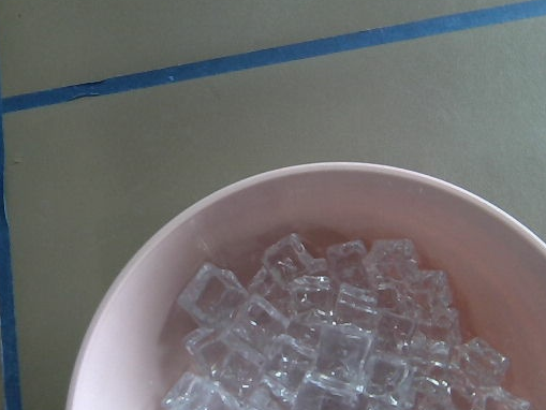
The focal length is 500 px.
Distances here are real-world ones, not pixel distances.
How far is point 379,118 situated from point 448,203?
0.376ft

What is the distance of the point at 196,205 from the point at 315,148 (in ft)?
0.401

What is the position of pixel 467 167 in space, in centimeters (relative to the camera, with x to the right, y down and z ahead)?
(11.0, -2.1, 28.9)

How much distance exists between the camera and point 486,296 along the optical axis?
0.736 ft

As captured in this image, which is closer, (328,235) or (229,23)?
(328,235)

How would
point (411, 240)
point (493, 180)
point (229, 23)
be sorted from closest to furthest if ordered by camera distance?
point (411, 240) → point (493, 180) → point (229, 23)

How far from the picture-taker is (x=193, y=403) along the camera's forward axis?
0.226 meters

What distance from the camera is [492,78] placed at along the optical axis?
11.66 inches

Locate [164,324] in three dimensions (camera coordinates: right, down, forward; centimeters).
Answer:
(-5.2, 5.8, 23.4)

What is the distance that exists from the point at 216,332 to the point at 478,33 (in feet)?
0.749

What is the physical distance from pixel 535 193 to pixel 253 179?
181mm

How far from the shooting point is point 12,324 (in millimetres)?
285

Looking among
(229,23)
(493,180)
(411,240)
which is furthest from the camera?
(229,23)

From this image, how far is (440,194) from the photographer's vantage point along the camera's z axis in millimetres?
190

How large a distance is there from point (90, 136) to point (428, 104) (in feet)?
0.667

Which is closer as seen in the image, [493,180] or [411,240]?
[411,240]

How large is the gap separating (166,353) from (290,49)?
190 millimetres

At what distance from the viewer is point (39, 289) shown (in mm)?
288

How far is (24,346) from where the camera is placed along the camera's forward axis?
28.3 centimetres

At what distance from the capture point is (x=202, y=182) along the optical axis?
0.294 metres

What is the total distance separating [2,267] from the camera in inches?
11.47

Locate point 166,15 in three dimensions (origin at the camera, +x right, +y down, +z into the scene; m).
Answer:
(-0.067, -0.119, 0.313)

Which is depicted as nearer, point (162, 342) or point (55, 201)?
point (162, 342)
